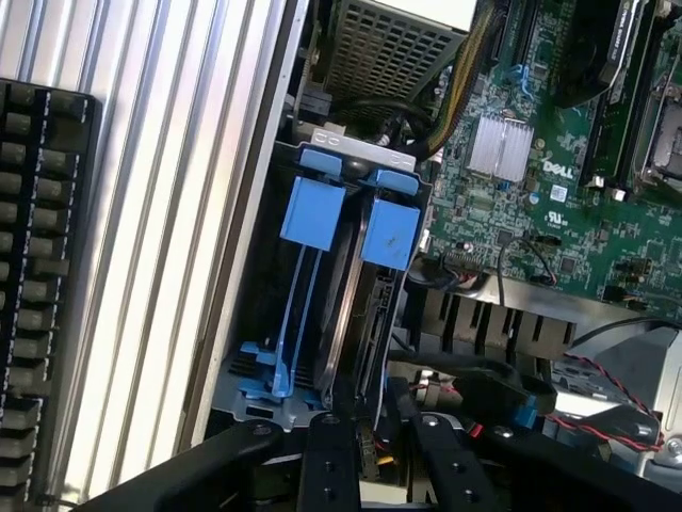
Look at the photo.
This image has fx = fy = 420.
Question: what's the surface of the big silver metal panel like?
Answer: it's shiny with long parallel ridges running along it.

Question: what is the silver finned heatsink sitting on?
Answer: it's on the green circuit board.

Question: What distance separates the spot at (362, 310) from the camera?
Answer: 181 millimetres.

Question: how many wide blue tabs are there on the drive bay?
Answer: two

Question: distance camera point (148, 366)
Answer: 322 millimetres.

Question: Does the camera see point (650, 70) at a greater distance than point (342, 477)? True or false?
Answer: True.

